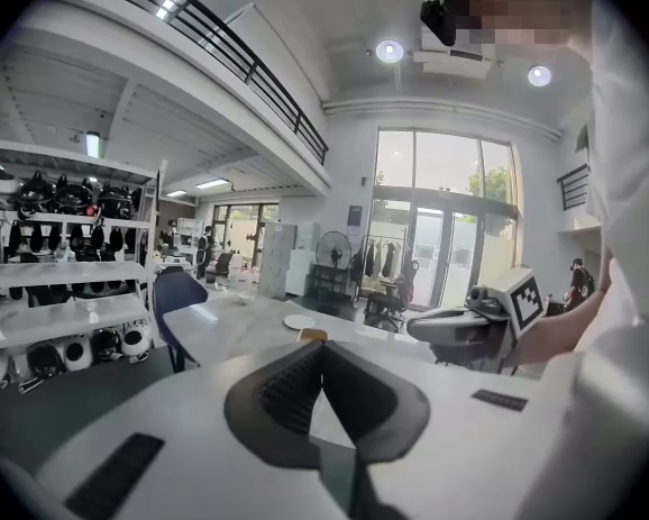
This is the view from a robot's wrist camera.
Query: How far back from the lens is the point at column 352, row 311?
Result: The depth is 310.1 centimetres.
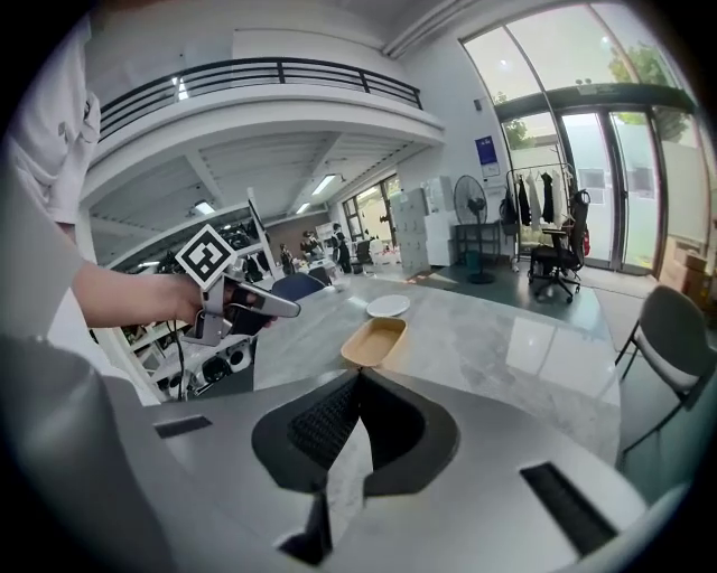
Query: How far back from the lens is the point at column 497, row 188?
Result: The depth is 207.1 centimetres.
